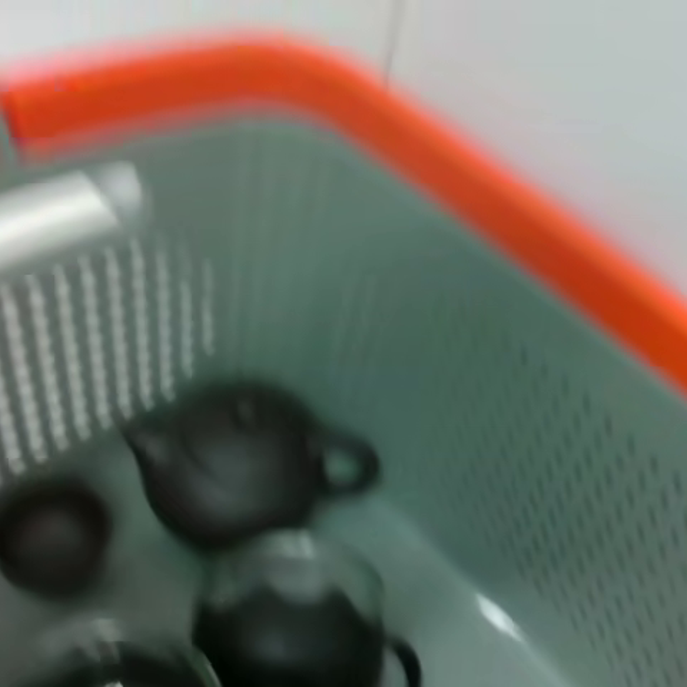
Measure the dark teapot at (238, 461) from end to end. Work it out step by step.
Actual size ~ 8.3 cm
Endpoints: (150, 501), (322, 424)
Size in pixels = sqrt((322 - 150)**2 + (501 - 424)**2) = 188 px
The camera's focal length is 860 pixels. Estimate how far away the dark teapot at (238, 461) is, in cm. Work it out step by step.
Distance from the camera = focal length * actual size / size in pixels = 860 * 8.3 / 188 = 38.0 cm
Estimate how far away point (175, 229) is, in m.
0.34
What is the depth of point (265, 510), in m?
0.37
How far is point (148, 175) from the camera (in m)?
0.32
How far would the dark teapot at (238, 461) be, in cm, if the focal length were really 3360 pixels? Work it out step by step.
Distance from the camera = focal length * actual size / size in pixels = 3360 * 8.3 / 188 = 148.3 cm
